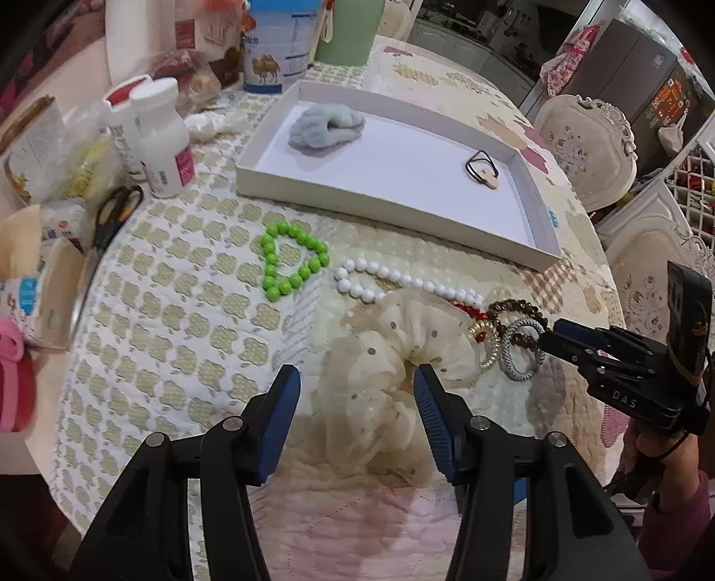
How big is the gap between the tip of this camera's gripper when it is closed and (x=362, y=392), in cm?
1.9

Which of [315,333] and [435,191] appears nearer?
[315,333]

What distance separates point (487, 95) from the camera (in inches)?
20.49

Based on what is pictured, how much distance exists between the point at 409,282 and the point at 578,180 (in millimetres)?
893

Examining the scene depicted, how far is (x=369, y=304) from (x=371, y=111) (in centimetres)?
28.3

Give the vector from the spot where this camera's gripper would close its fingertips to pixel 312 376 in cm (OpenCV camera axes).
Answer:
(-3.0, 1.6, 4.5)

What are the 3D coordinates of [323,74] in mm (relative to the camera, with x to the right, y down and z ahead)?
(-59, -394, 357)

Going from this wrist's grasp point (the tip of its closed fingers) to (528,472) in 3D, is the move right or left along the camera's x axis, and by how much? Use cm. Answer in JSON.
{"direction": "right", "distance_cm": 5.3}

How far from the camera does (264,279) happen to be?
18.9 cm

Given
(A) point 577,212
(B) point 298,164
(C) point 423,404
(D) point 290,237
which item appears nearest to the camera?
(C) point 423,404

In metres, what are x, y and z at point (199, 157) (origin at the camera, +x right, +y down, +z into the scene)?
(-0.166, -0.149, 0.224)

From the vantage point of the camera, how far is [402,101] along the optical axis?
297 millimetres

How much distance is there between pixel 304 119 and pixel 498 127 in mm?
428

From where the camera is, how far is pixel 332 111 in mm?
232

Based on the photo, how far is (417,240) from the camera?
0.24 meters

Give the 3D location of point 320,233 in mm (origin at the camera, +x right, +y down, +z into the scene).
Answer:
(-31, -55, 220)

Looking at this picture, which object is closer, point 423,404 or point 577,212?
point 423,404

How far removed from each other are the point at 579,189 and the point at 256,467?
1029 millimetres

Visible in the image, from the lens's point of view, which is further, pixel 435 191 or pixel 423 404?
pixel 435 191

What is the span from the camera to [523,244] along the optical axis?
22.8 cm

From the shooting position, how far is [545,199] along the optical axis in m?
0.35

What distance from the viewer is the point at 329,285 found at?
0.20 meters

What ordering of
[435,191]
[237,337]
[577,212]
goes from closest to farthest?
[237,337], [435,191], [577,212]

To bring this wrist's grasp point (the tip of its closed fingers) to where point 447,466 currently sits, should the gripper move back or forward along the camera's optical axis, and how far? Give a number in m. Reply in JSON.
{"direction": "back", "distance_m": 0.062}

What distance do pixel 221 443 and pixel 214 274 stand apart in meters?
0.15

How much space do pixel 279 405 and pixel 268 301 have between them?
110 mm

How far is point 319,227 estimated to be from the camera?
0.729 ft
